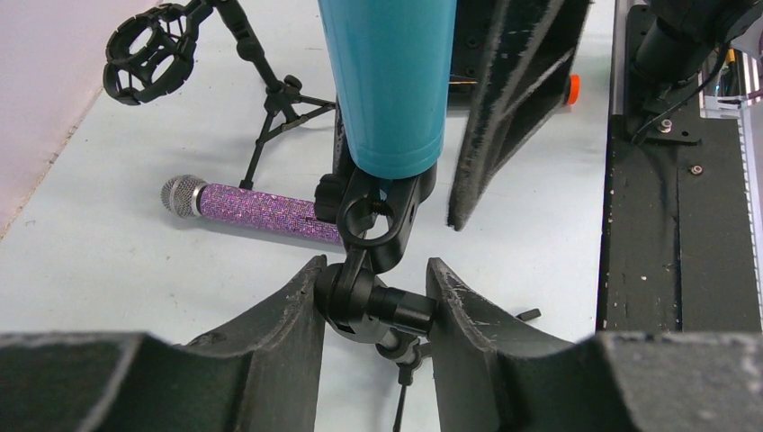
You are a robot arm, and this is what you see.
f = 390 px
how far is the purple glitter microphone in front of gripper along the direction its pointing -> 0.185 metres
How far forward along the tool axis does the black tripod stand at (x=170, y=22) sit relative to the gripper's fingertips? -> 0.279 metres
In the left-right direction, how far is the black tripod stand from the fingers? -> left: 0.192 metres
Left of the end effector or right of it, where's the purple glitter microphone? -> left
